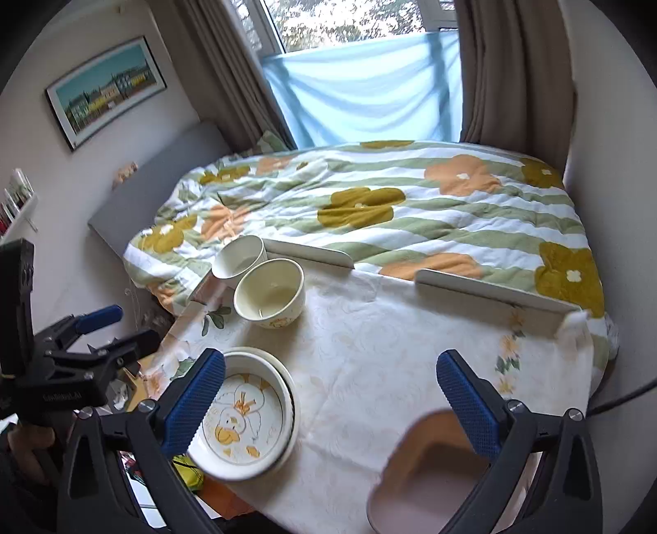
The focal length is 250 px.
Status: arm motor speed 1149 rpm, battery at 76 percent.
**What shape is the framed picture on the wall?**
Rectangular.

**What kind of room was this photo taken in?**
It was taken in a bedroom.

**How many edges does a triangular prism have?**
A triangular prism has nine edges.

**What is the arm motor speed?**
The arm motor speed is 1149 rpm.

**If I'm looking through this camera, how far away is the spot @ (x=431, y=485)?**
18.5 centimetres

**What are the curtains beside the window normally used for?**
They are used to block light and give privacy.

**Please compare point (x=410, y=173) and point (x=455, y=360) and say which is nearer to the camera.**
point (x=455, y=360)

